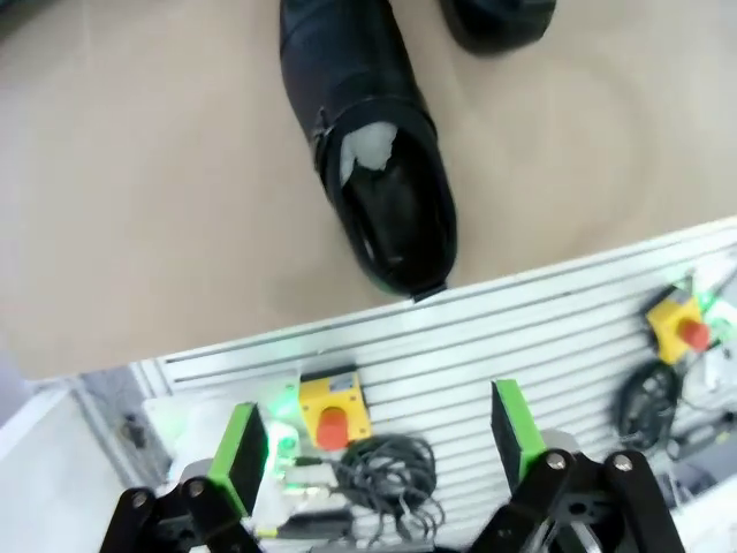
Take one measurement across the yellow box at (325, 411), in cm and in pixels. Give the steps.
Actual span ≈ 7.6 cm
Opposite edges: (303, 417), (365, 402)
Apparent span = √((365 - 303)² + (417 - 402)²) = 64 px
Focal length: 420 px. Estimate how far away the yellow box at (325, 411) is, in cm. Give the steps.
Depth = focal length · actual span / apparent span = 420 · 7.6 / 64 = 49.9 cm
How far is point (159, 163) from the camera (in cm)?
30.8
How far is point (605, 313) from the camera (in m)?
0.513
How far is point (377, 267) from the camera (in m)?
0.272
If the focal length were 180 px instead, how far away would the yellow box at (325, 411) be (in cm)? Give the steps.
Depth = focal length · actual span / apparent span = 180 · 7.6 / 64 = 21.4 cm
